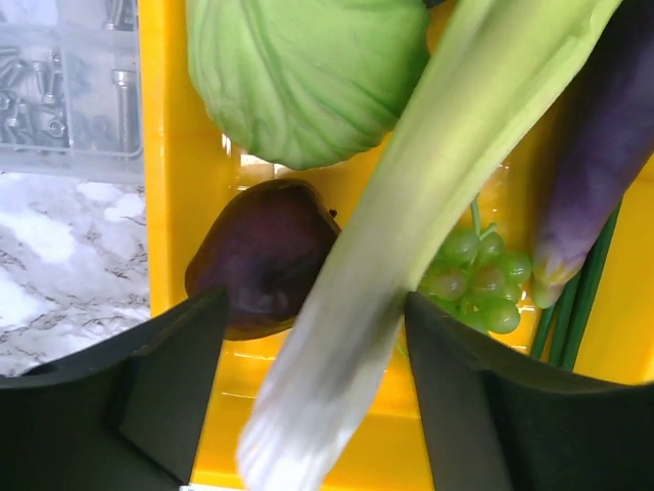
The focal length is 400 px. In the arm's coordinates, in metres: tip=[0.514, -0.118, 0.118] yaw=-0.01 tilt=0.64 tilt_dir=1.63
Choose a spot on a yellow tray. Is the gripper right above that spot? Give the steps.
Yellow tray: at (194, 171)
Where the gripper would land: (312, 300)
Gap right in the picture ≈ -0.063 m
Gap up in the picture ≈ 0.045 m
Picture right, in the arm's axes = (cos(yaw), sin(yaw)) = (cos(-0.01), sin(-0.01)) = (1.000, -0.010)
Picture up, in the arm's axes = (-sin(yaw), cos(yaw)) = (0.010, 1.000)
Move = gap right × picture right + gap up × picture up = -0.063 × (1.000, -0.010) + 0.045 × (0.010, 1.000) = (-0.063, 0.046) m
Goal = tip + move = (0.514, -0.118) + (-0.063, 0.046) = (0.451, -0.072) m
Distance to move = √((-0.063)² + 0.046²) = 0.078 m
Lined up (within 0.02 m)? 0.078 ≥ 0.02, so no
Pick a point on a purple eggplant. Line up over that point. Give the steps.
Purple eggplant: at (607, 147)
Where the gripper would land: (312, 300)
Gap right in the picture ≈ 0.122 m
Gap up in the picture ≈ 0.056 m
Picture right, in the arm's axes = (cos(yaw), sin(yaw)) = (cos(-0.01), sin(-0.01)) = (1.000, -0.010)
Picture up, in the arm's axes = (-sin(yaw), cos(yaw)) = (0.010, 1.000)
Move = gap right × picture right + gap up × picture up = 0.122 × (1.000, -0.010) + 0.056 × (0.010, 1.000) = (0.123, 0.055) m
Goal = tip + move = (0.514, -0.118) + (0.123, 0.055) = (0.637, -0.063) m
Distance to move = √(0.123² + 0.055²) = 0.135 m
Lined up before moving (within 0.02 m)? 0.135 ≥ 0.02, so no
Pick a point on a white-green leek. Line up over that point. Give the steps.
White-green leek: at (507, 55)
Where the gripper would land: (312, 300)
Gap right in the picture ≈ 0.059 m
Gap up in the picture ≈ 0.082 m
Picture right, in the arm's axes = (cos(yaw), sin(yaw)) = (cos(-0.01), sin(-0.01)) = (1.000, -0.010)
Picture up, in the arm's axes = (-sin(yaw), cos(yaw)) = (0.010, 1.000)
Move = gap right × picture right + gap up × picture up = 0.059 × (1.000, -0.010) + 0.082 × (0.010, 1.000) = (0.060, 0.081) m
Goal = tip + move = (0.514, -0.118) + (0.060, 0.081) = (0.574, -0.037) m
Distance to move = √(0.060² + 0.081²) = 0.101 m
Lined up before moving (within 0.02 m)? 0.101 ≥ 0.02, so no
